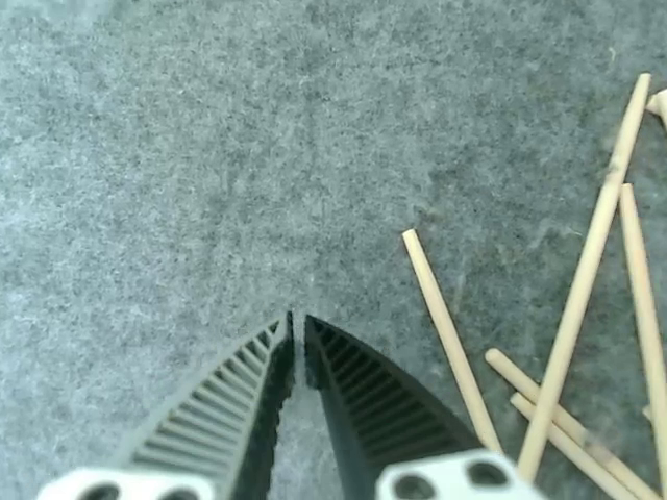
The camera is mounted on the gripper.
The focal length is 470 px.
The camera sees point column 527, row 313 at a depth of 16.3 centimetres.
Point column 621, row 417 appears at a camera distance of 16.1 centimetres.
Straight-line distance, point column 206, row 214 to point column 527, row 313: 11.6 centimetres.
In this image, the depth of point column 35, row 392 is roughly 16.0 centimetres.
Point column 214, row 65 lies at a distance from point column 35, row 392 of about 12.8 centimetres.
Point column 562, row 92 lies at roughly 16.8 centimetres from the camera.
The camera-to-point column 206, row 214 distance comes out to 16.4 centimetres.
